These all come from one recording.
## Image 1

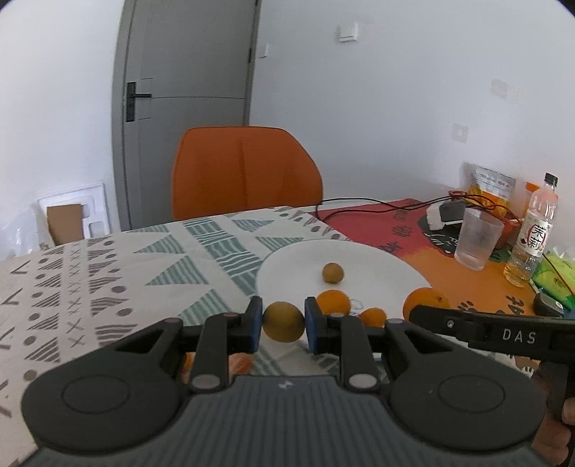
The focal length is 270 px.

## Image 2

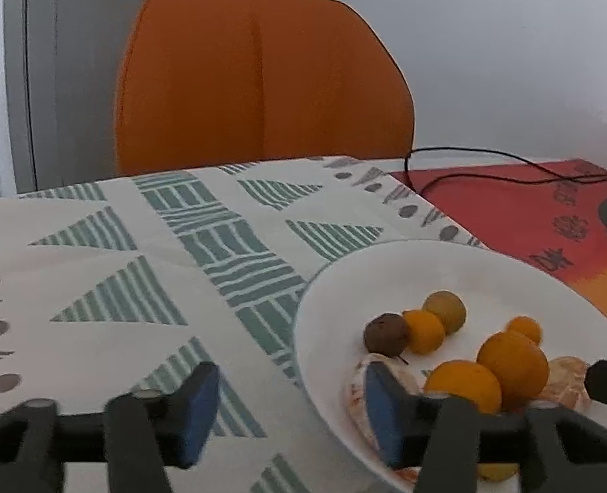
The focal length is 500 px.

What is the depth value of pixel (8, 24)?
117.5 centimeters
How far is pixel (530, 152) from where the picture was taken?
86.9 centimeters
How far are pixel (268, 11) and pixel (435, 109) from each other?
50.0 centimeters
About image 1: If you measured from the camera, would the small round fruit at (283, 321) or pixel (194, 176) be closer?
the small round fruit at (283, 321)
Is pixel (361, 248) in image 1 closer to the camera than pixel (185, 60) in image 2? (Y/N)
Y
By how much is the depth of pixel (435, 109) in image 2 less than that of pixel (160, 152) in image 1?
35.3 centimeters
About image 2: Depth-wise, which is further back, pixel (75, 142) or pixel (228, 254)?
pixel (75, 142)
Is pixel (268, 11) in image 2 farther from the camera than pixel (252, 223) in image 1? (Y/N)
Y
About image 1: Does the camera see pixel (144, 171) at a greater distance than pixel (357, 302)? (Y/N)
Y
